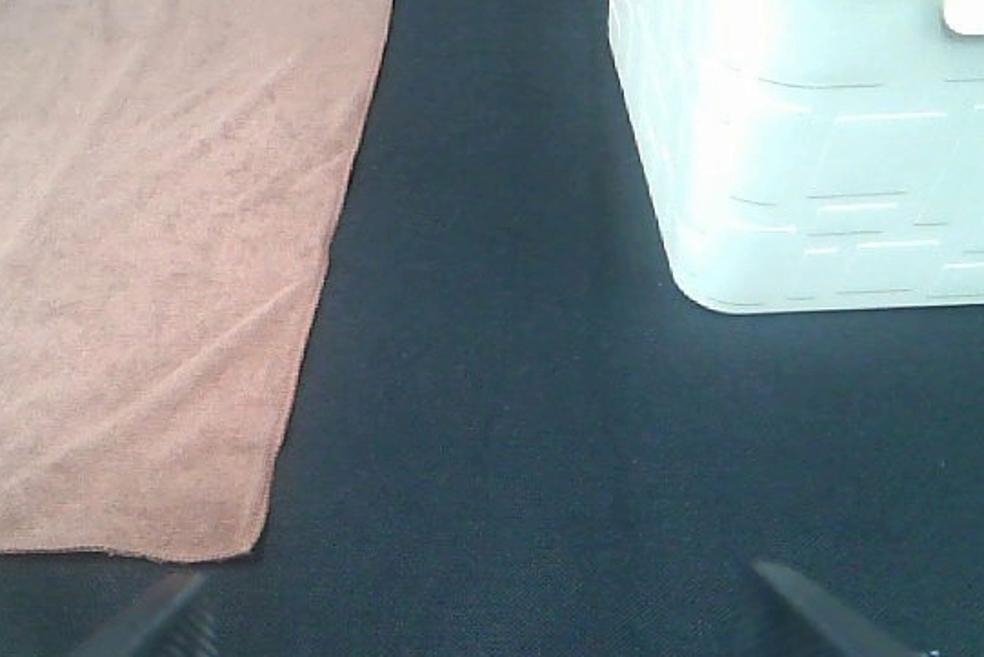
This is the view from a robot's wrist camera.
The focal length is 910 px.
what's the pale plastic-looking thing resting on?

a dark fabric surface

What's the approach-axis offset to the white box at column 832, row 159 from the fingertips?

around 12.1 in

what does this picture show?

a gripper's two dark finger tips point in over a dark fabric surface, with a pinkish cloth on the left and part of a whitish rounded-corner container at the upper right.

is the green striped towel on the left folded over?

the towel on the left isn't green or striped, it's a plain pinkish-orange.

